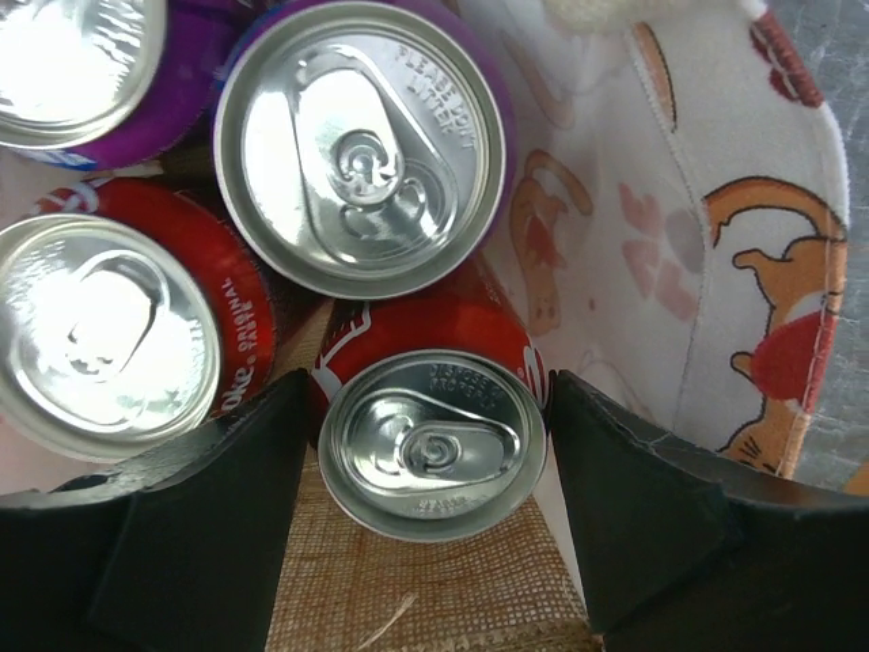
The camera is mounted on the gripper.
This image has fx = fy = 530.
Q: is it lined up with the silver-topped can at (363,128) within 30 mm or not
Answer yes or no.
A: No
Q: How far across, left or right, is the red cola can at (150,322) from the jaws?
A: 57 mm left
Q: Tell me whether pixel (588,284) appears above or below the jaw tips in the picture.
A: Above
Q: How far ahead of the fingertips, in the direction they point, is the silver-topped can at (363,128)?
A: 10 mm
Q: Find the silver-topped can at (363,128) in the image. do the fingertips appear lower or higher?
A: Lower
